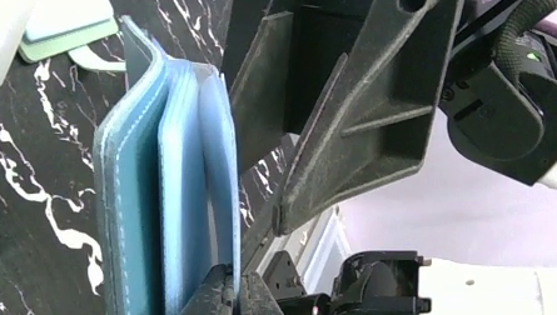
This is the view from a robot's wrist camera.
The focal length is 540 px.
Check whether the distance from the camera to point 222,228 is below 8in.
yes
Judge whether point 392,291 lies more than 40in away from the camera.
no
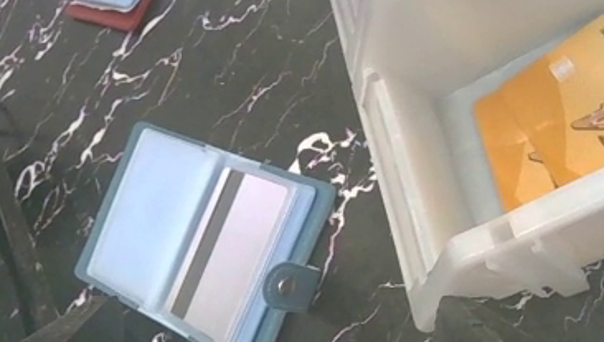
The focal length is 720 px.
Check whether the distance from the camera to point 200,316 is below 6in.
no
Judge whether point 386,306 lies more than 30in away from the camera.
no
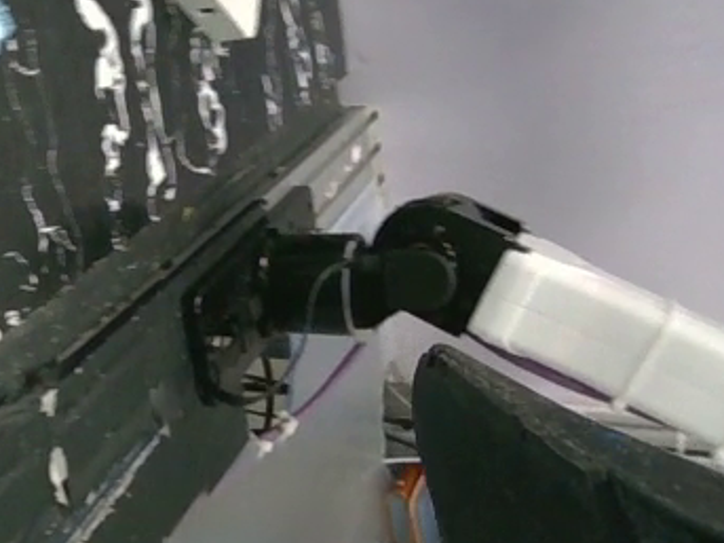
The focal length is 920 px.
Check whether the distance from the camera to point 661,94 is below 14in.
no
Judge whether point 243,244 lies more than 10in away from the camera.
yes
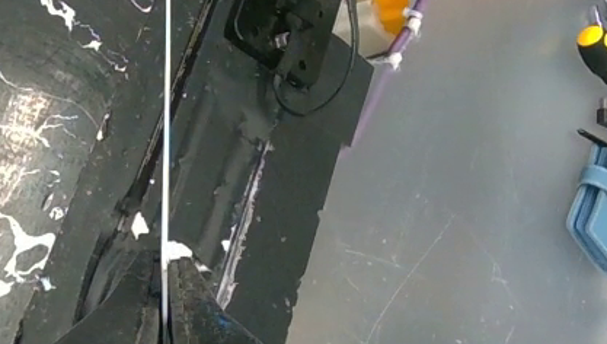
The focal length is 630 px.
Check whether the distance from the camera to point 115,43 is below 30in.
yes
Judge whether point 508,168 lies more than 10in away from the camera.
yes
